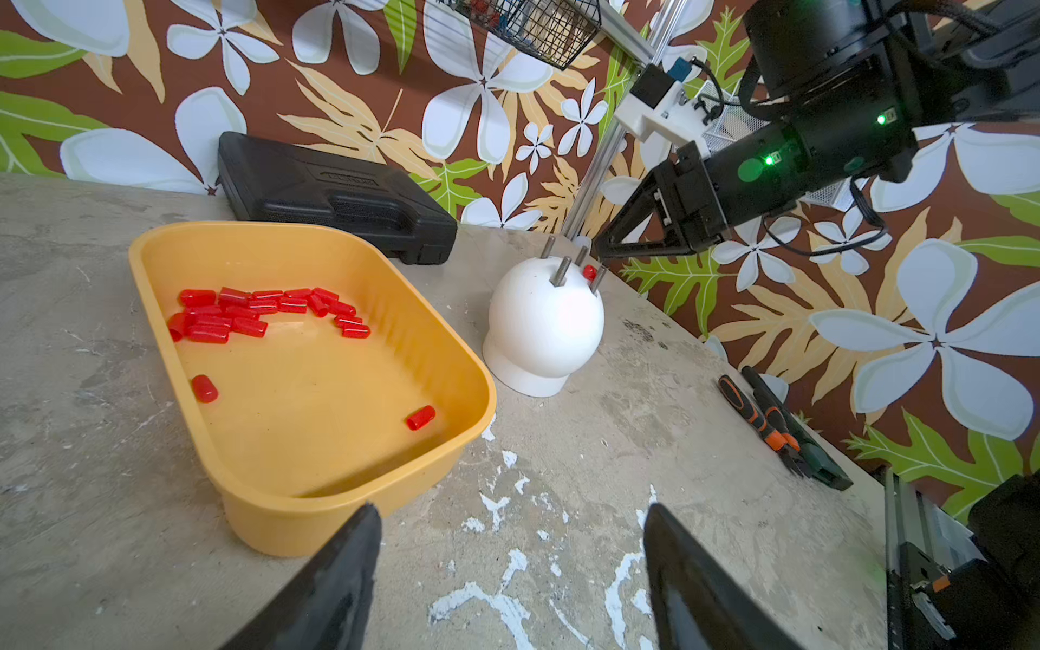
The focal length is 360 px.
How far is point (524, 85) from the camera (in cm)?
64.5
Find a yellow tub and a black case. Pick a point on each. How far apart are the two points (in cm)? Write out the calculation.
Yellow tub: pixel (309, 445), depth ≈ 23.7 cm
Black case: pixel (290, 183), depth ≈ 37.8 cm
Offset in the image plane ≈ 23.1 cm
Depth offset = 37.8 - 23.7 = 14.1 cm
Total distance = √(offset in the image plane² + depth offset²) = √(23.1² + 14.1²) = 27.1 cm
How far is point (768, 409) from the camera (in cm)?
55.3
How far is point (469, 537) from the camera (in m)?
0.235
